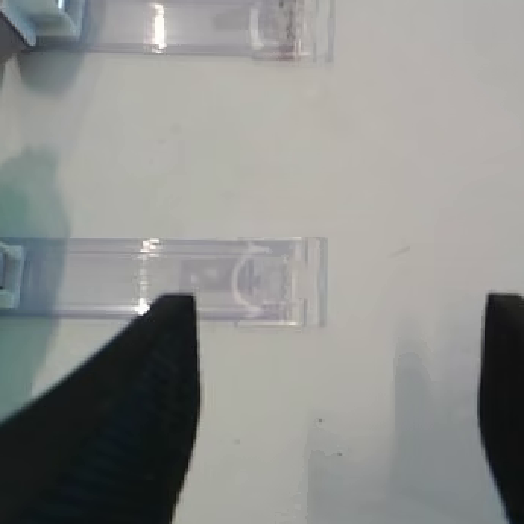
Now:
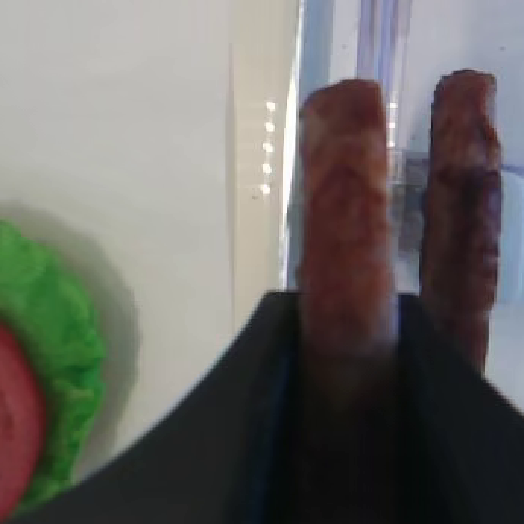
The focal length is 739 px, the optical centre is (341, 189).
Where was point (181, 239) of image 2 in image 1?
out of view
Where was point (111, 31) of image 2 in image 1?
out of view
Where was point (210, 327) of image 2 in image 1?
out of view
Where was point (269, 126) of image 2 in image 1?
out of view
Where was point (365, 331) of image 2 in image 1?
moved
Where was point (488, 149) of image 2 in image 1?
out of view
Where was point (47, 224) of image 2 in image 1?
out of view
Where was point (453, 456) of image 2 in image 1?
on the gripper
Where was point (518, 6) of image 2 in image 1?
out of view
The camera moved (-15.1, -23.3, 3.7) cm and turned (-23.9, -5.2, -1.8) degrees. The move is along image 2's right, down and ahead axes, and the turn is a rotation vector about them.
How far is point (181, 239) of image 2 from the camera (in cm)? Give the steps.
Match in image 1: out of view, so can't triangulate
Depth by eye ≈ 27.3 cm
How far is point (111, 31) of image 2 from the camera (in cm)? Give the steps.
Match in image 1: out of view, so can't triangulate
Depth by eye ≈ 26.4 cm
